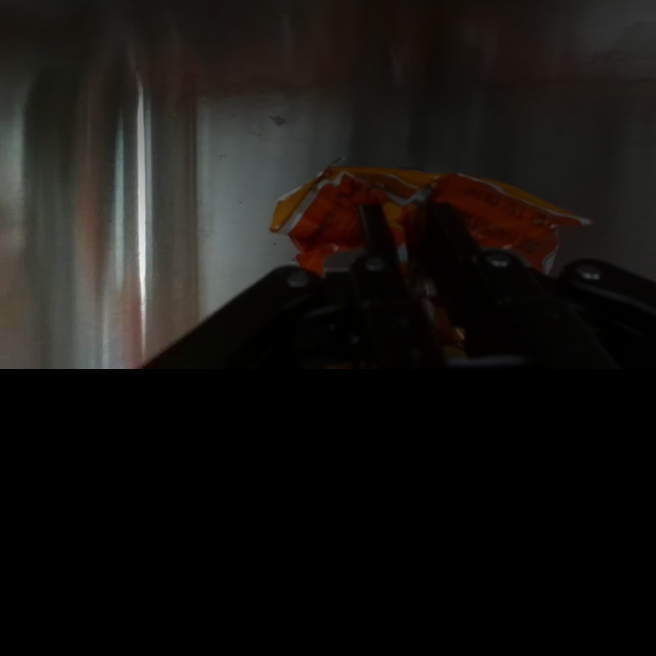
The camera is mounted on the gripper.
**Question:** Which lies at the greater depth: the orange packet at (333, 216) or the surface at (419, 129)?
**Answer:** the surface at (419, 129)

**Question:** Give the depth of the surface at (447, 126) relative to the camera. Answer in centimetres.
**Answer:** 19.5 cm

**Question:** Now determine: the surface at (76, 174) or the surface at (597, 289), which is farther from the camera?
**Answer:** the surface at (76, 174)

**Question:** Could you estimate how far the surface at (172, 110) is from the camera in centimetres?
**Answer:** 19.4 cm

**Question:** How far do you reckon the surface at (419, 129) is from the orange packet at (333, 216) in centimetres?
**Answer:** 5.7 cm

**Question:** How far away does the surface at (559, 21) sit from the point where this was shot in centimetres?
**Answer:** 18.8 cm

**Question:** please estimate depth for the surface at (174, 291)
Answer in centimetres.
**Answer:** 19.6 cm

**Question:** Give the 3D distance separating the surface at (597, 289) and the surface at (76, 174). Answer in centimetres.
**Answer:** 15.3 cm

